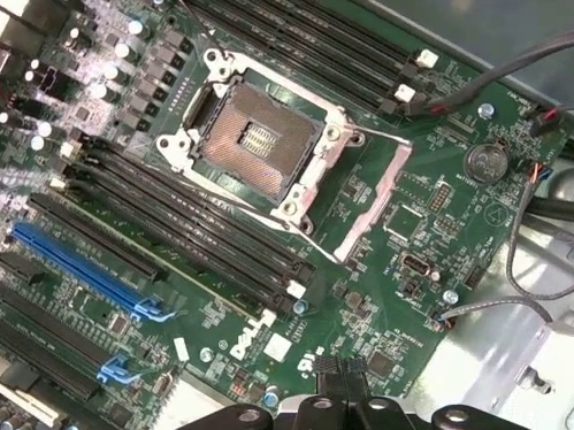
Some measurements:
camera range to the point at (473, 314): 0.249 m.
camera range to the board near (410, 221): 0.245 m.
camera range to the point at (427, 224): 0.243 m.
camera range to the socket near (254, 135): 0.258 m.
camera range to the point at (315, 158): 0.248 m.
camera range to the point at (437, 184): 0.243 m.
